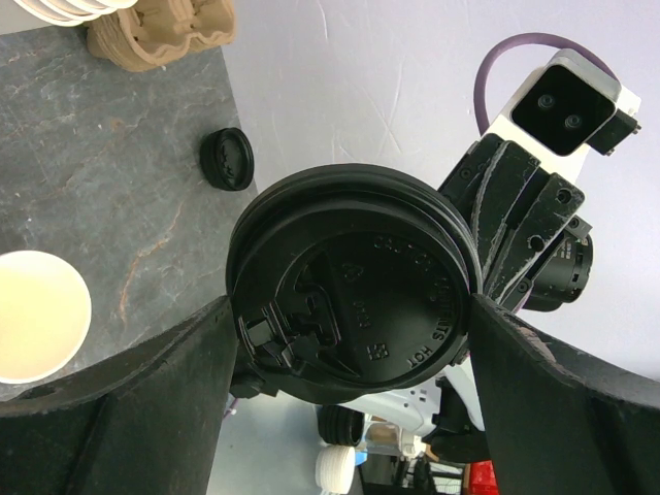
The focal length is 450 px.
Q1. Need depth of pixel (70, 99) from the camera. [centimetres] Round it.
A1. Roughly 47 centimetres

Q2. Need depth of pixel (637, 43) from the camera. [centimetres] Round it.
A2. Roughly 56 centimetres

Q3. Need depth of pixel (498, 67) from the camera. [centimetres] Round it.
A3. Roughly 63 centimetres

